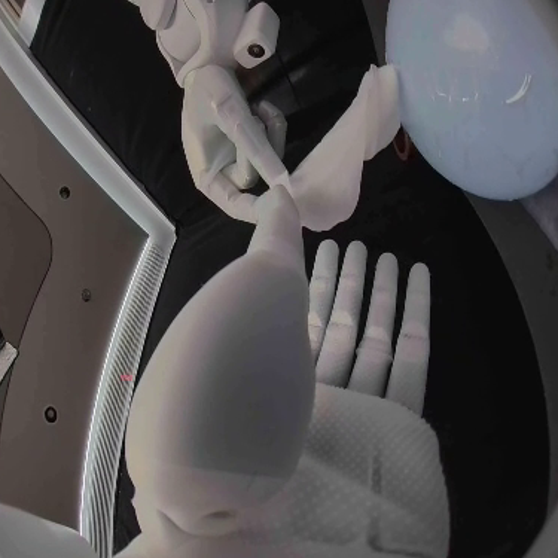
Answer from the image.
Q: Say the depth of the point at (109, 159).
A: I'd estimate 106.2 centimeters.
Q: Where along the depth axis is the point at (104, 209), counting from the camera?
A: 102.3 centimeters.
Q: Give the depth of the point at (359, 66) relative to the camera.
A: 74.2 centimeters from the camera.
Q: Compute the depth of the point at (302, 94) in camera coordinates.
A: It's about 90.5 centimeters away.
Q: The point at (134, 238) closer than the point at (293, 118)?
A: nope
